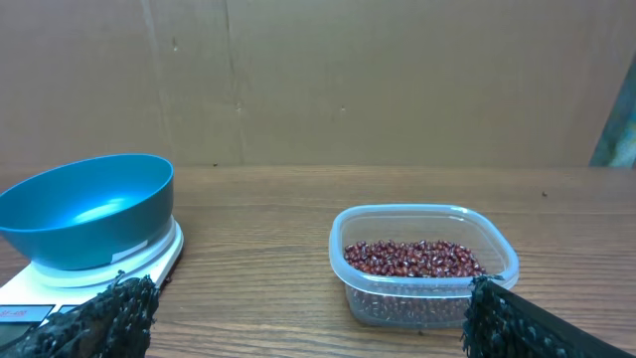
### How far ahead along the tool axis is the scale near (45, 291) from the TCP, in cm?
16.5 centimetres

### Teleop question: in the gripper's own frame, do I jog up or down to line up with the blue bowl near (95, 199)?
down

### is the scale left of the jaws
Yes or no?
yes

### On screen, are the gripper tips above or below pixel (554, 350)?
above

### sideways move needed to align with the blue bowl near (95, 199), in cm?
left: 28.1 centimetres

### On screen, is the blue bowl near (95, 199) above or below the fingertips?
above

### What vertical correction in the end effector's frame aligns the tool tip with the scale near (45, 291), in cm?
down: 16.1 centimetres

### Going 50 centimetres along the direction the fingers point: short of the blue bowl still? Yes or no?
no

